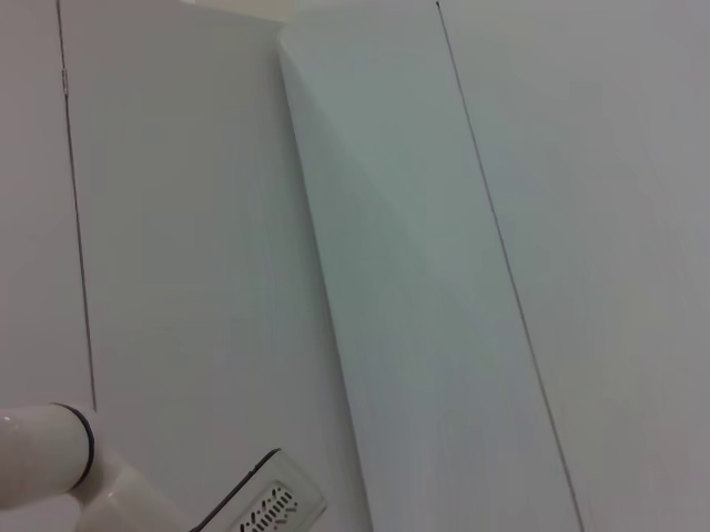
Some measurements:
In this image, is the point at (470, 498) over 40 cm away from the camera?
yes
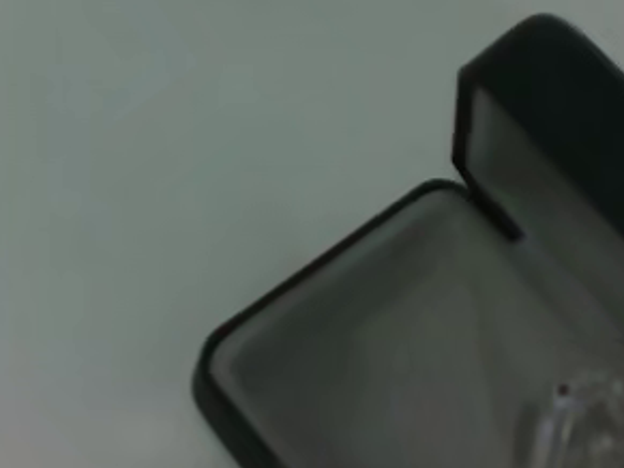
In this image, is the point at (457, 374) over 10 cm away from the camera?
yes
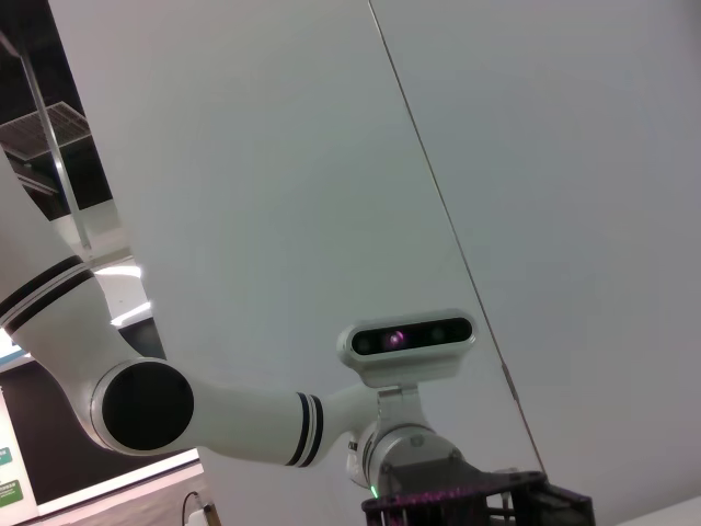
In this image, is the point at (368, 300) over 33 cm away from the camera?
yes
